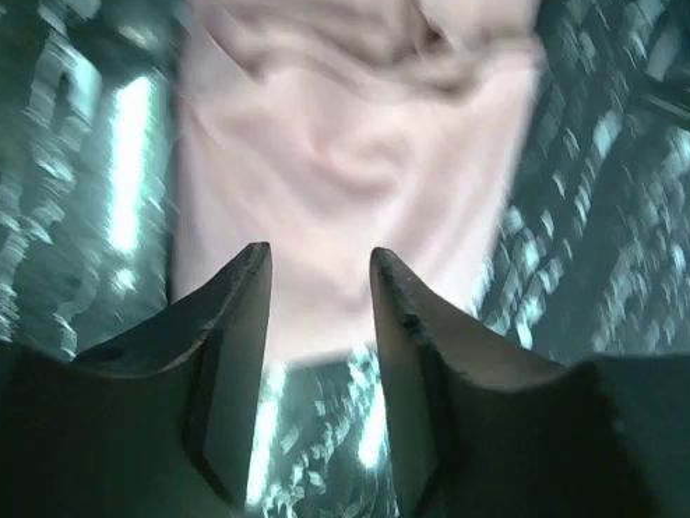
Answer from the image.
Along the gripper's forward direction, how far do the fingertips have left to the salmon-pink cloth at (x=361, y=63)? 13.4 cm.
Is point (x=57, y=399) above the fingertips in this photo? No.
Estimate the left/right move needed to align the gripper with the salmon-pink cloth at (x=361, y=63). 1.7 cm to the right.
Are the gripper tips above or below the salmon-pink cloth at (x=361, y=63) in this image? Below.
